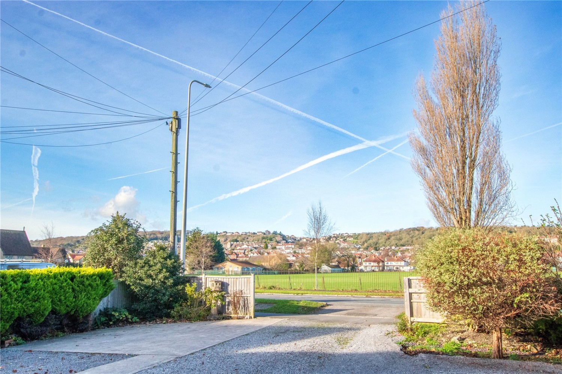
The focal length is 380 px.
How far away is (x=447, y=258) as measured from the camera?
795 centimetres

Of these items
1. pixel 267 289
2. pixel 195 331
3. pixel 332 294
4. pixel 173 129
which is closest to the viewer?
pixel 195 331

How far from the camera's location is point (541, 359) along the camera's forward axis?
25.5ft

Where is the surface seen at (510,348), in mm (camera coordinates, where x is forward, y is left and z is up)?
(8656, -5188, -3665)

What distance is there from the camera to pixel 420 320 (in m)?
11.0

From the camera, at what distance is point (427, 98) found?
54.1ft

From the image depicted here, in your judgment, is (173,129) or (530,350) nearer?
(530,350)

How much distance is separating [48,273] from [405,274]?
33.1 m

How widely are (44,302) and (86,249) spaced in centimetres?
462

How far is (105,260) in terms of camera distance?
14.5m

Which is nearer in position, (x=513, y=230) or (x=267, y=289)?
(x=513, y=230)

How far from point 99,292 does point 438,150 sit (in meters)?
13.7

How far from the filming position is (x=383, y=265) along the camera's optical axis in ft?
248

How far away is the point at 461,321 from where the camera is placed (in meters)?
9.49

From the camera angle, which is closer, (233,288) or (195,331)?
(195,331)

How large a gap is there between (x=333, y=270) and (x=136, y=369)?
2503 inches

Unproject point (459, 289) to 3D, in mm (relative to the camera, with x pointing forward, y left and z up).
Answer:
(7684, -3596, -2071)

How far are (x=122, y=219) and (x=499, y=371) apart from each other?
1317 cm

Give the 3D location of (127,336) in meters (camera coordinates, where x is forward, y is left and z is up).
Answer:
(10.80, 4.33, -4.23)

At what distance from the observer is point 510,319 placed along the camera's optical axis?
747 cm

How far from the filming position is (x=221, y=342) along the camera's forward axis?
951 cm

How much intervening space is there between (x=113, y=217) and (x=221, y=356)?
29.7 ft

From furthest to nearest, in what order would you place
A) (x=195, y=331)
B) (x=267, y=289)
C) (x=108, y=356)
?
1. (x=267, y=289)
2. (x=195, y=331)
3. (x=108, y=356)
